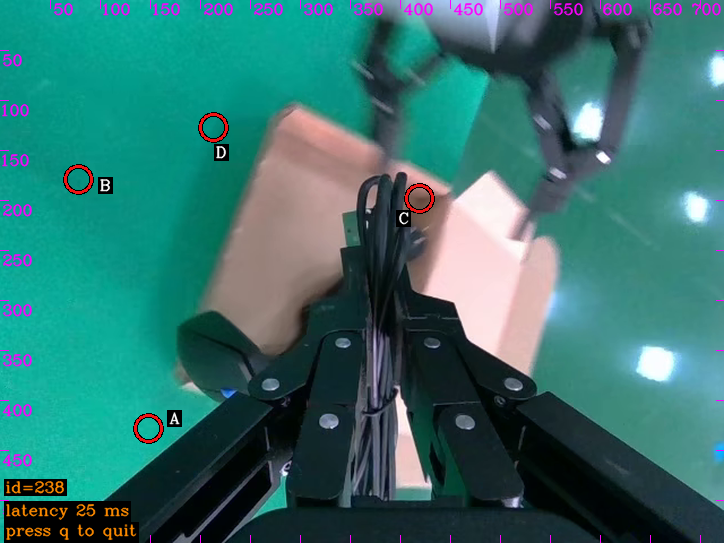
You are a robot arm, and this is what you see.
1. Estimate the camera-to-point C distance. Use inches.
19.1 inches
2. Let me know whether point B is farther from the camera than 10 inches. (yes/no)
yes
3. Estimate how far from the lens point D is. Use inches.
15.8 inches
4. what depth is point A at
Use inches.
15.0 inches
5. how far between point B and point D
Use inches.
4.3 inches
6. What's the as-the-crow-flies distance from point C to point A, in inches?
12.3 inches
